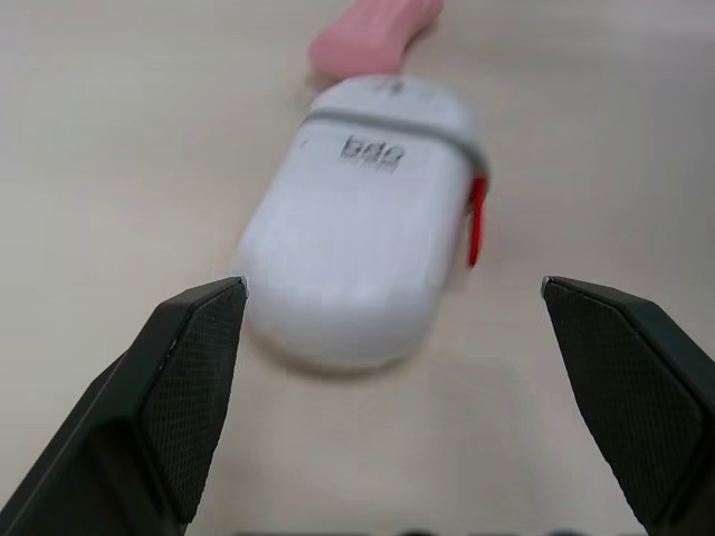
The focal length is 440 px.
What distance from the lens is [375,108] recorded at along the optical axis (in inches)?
6.13

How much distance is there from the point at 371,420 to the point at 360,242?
49 mm

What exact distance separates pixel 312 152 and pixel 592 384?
0.107 metres

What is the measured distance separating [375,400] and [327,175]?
0.229ft

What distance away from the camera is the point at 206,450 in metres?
0.075

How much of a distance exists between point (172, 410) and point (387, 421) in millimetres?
68

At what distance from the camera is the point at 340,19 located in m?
0.233

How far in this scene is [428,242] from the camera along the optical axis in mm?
123

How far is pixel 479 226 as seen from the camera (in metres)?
0.157

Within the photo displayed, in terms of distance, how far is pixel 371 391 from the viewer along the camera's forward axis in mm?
126

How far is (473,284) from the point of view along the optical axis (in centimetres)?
14.9

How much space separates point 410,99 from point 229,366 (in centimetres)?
11.6

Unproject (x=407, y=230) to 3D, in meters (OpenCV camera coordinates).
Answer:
(0.014, -0.010, 0.125)

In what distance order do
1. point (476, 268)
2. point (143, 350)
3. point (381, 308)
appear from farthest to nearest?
point (476, 268) > point (381, 308) > point (143, 350)

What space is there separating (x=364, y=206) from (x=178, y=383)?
0.079m

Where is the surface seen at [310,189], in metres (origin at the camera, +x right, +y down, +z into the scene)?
(-0.015, -0.024, 0.137)

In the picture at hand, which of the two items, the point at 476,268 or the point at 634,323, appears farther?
the point at 476,268

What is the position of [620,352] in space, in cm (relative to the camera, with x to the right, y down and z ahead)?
(4.4, 1.5, 7.3)

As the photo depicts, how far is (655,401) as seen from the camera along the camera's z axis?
65 mm

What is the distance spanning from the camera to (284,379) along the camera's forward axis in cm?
12.7

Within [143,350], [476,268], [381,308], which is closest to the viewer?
[143,350]

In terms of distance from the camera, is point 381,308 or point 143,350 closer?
point 143,350
